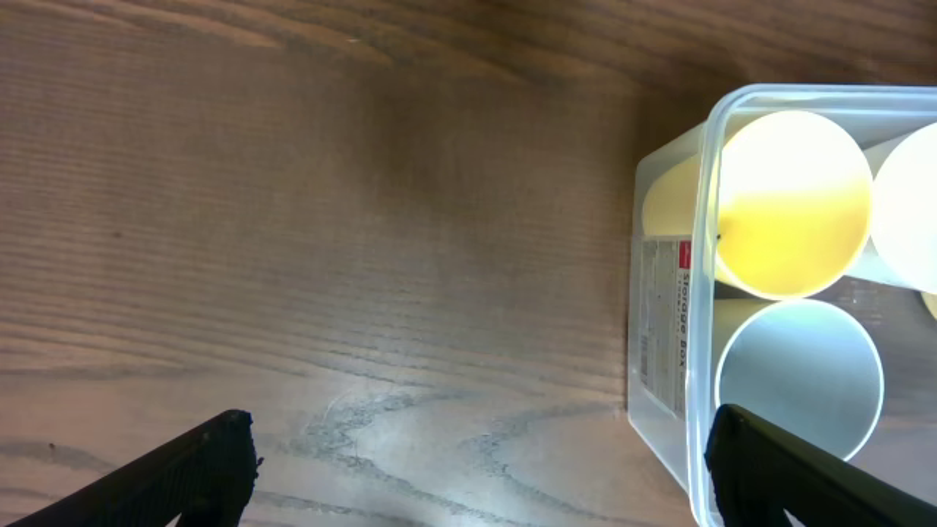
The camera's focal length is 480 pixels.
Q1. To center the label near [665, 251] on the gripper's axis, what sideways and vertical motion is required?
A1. 93 mm to the right, 22 mm down

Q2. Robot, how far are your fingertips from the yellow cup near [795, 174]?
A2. roughly 210 mm

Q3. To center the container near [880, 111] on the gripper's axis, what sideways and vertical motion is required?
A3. 171 mm to the right, 43 mm up

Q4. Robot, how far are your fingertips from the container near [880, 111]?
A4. roughly 222 mm

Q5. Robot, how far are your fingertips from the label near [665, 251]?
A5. roughly 168 mm

